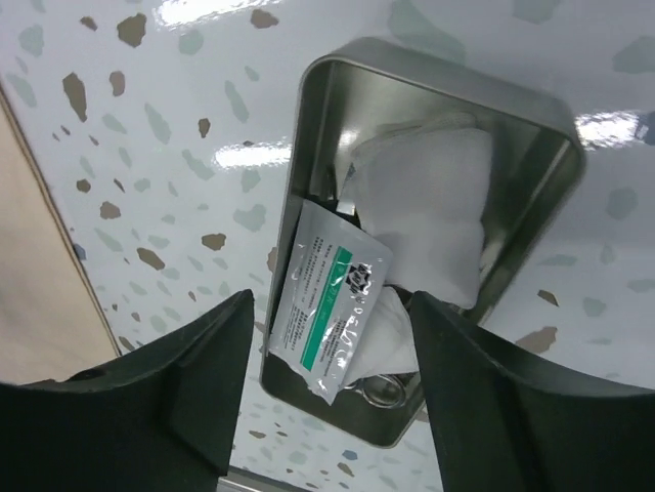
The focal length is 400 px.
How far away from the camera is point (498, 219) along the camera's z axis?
6.18 inches

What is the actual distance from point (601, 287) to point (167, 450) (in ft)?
0.53

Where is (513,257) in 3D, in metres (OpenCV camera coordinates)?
(0.067, 0.002, 0.151)

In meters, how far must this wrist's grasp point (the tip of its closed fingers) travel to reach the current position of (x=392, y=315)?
0.05

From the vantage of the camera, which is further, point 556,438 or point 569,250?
point 569,250

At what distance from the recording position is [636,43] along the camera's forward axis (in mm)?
112

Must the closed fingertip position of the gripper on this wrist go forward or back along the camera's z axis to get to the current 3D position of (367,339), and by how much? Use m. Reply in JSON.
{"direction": "forward", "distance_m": 0.041}

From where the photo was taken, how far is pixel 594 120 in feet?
0.41

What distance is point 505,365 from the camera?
0.264 feet

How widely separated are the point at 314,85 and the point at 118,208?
0.17 meters

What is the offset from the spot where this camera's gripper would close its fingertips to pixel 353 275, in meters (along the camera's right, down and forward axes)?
(0.009, -0.008, 0.024)

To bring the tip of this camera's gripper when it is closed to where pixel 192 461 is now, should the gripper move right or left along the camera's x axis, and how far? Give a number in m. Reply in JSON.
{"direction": "left", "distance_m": 0.030}

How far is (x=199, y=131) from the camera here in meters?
0.19

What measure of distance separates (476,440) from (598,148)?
10.4cm

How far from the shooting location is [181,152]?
7.79 inches

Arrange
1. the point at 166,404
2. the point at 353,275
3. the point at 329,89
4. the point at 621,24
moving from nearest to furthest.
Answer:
the point at 166,404 < the point at 621,24 < the point at 329,89 < the point at 353,275

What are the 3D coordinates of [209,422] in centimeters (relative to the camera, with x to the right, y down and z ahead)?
(-3.1, 4.2, 9.9)

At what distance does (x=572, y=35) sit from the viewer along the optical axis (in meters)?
0.12

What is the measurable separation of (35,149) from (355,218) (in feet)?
0.67

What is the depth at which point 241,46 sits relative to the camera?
0.15 meters

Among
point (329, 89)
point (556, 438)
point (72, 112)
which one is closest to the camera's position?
point (556, 438)

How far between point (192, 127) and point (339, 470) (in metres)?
0.29

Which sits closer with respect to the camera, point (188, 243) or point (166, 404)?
point (166, 404)

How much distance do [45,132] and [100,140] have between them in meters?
0.04

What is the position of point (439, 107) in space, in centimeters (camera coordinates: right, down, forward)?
(3.7, -5.1, 14.2)

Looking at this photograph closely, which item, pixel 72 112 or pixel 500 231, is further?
pixel 72 112

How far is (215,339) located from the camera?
0.10 metres
